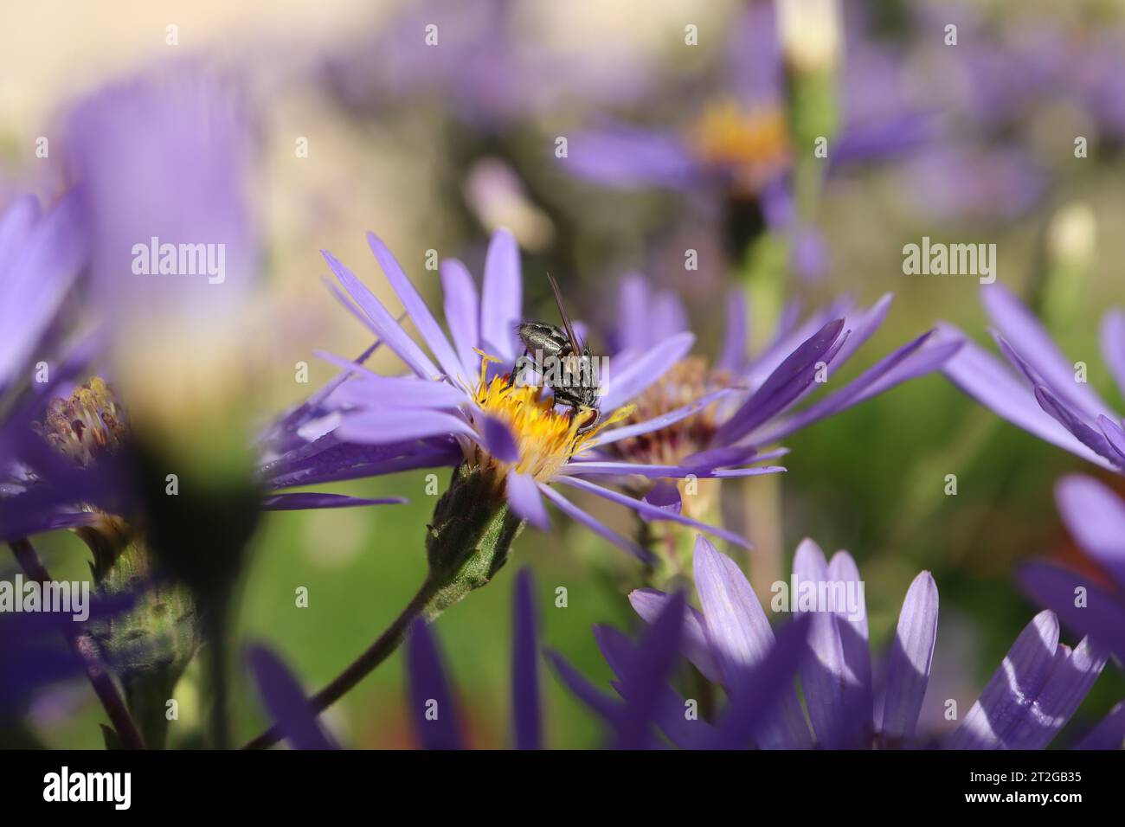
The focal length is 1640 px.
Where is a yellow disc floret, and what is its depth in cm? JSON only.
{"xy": [533, 426], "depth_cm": 11.9}
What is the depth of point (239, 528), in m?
0.09
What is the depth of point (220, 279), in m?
0.08
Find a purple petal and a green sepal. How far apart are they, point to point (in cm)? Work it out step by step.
Purple petal: pixel (660, 470), depth ≈ 10.6 cm
Green sepal: pixel (468, 537), depth ≈ 10.7 cm
Difference in the image plane ≈ 1.3 cm
Depth difference = 10.7 - 10.6 = 0.1 cm
Straight-line distance = √(difference in the image plane² + depth difference²) = √(1.3² + 0.1²) = 1.3 cm
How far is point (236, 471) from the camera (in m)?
0.09
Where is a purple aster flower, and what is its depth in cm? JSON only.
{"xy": [844, 663], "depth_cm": 10.0}
